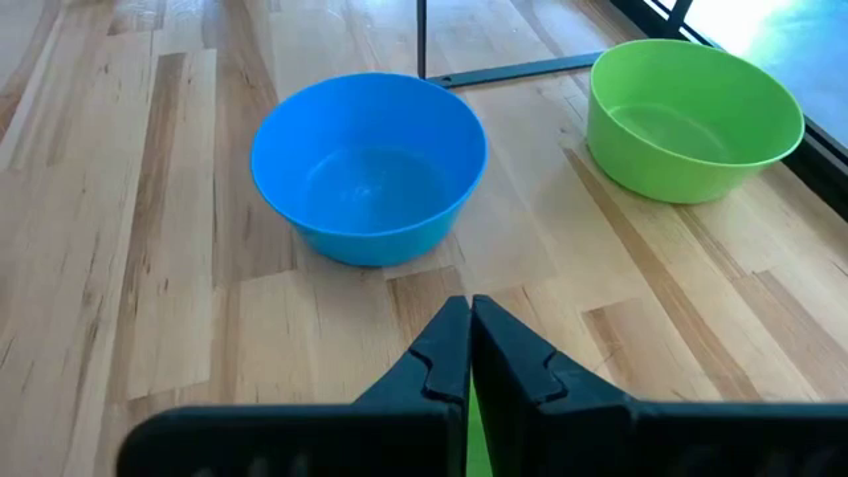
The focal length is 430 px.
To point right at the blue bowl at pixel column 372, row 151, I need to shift 4.9 centimetres left and 1.2 centimetres up.
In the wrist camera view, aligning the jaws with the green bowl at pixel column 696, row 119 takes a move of 17.6 centimetres right and 3.0 centimetres up.
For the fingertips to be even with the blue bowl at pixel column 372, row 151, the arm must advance 18.4 centimetres.
